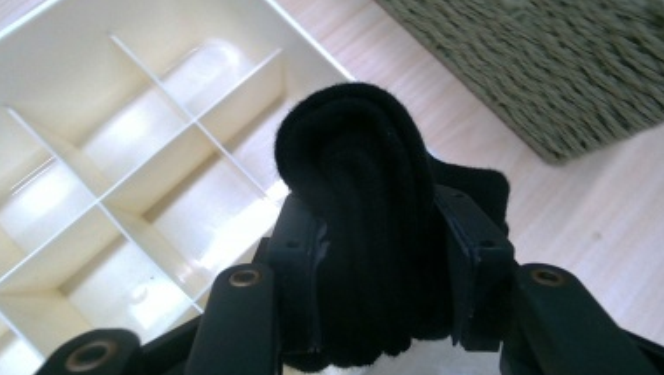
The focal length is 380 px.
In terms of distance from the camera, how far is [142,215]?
0.217 m

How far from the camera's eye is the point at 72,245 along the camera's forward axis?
184 millimetres

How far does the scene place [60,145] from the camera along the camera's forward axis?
201 millimetres

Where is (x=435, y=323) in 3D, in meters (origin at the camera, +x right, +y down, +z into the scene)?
(0.024, 0.032, 0.087)

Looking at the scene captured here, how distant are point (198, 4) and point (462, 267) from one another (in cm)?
20.4

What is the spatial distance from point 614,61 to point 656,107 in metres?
0.028

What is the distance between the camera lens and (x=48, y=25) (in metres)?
0.166

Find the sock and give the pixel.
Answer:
(362, 218)

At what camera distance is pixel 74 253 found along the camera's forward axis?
19.1 centimetres

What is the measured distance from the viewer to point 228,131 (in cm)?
22.2

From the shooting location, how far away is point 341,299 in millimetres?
84

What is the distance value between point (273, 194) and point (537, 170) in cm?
17.4

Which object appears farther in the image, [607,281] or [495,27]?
[607,281]

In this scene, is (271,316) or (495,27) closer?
(271,316)

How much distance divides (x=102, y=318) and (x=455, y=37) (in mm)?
260

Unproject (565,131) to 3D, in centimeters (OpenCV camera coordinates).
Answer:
(13.9, -3.3, 22.2)

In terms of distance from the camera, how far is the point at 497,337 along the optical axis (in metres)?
0.077

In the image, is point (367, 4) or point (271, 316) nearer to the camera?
point (271, 316)
